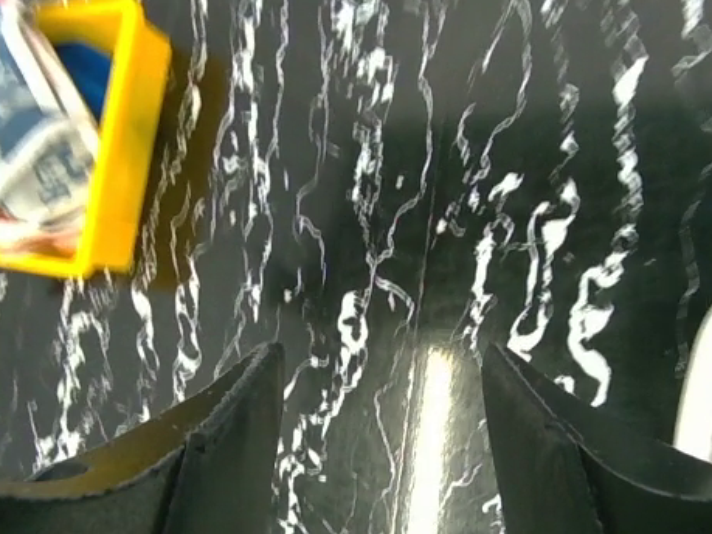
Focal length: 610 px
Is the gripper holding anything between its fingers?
No, there is nothing gripped between the fingers.
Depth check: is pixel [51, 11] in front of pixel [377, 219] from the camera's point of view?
nope
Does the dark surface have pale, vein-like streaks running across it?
Yes, lots of them.
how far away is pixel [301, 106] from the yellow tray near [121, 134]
roughly 16.1 cm
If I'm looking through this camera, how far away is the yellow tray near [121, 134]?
roughly 53.7 cm
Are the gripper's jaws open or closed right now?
The gripper is open, with a clear gap between its two jaws.
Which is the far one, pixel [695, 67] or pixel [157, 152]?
pixel [157, 152]
